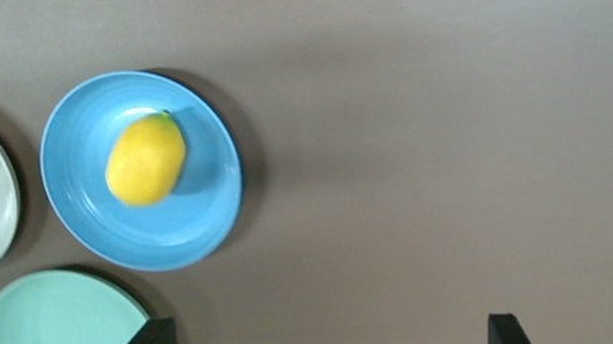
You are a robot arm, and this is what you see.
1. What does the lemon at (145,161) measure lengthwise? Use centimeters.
9 centimeters
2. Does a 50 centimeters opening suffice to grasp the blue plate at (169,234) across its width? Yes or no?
yes
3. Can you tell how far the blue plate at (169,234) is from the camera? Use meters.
0.54 meters
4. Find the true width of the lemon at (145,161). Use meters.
0.06 meters
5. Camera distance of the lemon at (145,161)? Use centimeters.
46 centimeters
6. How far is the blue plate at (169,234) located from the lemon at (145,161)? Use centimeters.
11 centimeters
